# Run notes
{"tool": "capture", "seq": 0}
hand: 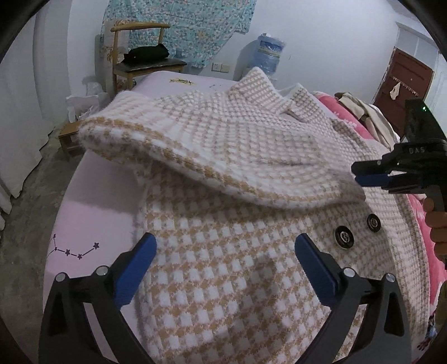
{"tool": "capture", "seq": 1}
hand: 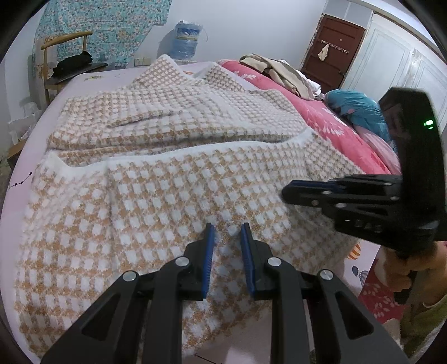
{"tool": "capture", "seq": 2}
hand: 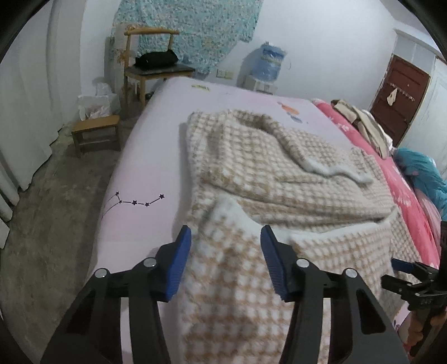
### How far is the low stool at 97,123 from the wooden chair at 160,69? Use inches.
19.2

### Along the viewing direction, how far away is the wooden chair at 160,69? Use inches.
31.7

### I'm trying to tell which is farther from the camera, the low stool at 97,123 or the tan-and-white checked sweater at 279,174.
low stool

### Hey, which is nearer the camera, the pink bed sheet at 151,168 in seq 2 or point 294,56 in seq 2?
pink bed sheet at 151,168 in seq 2

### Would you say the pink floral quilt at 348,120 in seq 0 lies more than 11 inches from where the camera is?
yes

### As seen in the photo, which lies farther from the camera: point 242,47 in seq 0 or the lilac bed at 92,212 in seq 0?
point 242,47 in seq 0

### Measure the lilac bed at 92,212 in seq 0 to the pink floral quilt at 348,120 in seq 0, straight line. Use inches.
25.6

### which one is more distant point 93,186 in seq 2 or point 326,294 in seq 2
point 93,186 in seq 2

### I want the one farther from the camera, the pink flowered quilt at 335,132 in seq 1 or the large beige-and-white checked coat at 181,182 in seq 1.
pink flowered quilt

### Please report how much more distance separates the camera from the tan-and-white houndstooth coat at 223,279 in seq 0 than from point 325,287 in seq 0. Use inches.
1.6

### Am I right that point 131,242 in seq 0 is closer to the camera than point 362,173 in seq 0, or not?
yes

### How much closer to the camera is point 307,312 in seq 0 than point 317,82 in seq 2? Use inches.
54.7

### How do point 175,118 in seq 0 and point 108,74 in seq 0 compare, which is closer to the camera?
point 175,118 in seq 0

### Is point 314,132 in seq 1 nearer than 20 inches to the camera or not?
yes

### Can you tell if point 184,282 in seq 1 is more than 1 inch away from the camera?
yes

